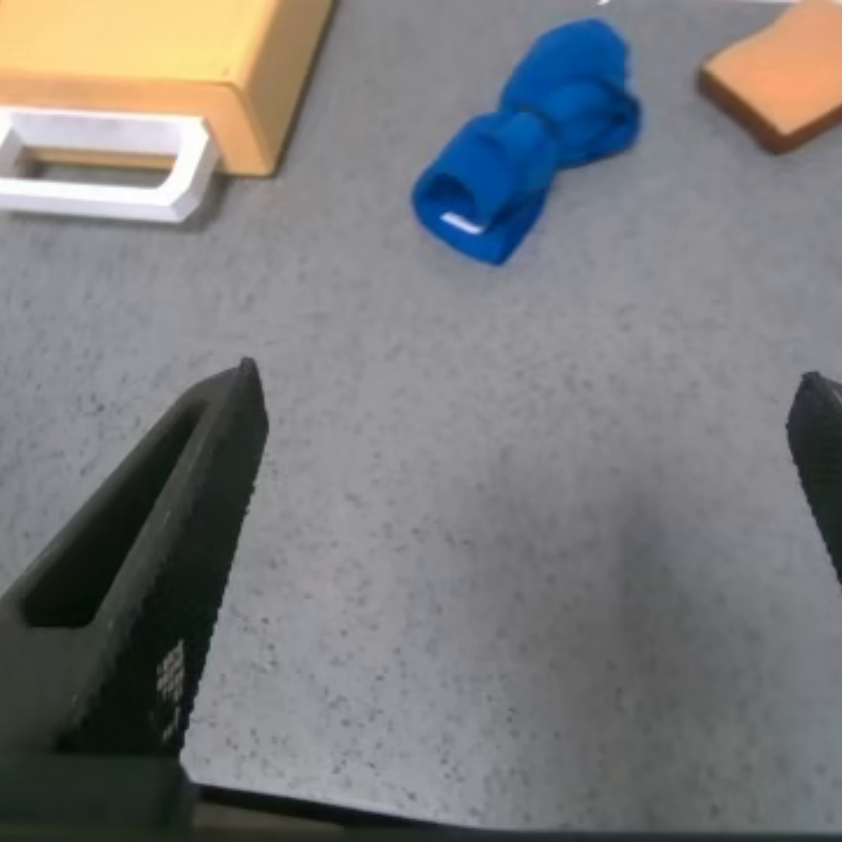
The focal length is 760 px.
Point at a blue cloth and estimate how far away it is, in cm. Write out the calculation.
Location: (564, 120)
Edge pixels: (451, 246), (623, 45)
Size in the image = sqrt((623 - 451)^2 + (246 - 45)^2) = 265 px
Real size: about 16.5 cm
Depth = focal length * real size / size in the image = 760 * 16.5 / 265 = 47.3 cm
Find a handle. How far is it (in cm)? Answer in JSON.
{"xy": [19, 127], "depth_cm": 47.1}
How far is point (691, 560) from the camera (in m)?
0.368
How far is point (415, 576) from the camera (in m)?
0.373
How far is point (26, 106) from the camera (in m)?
0.459
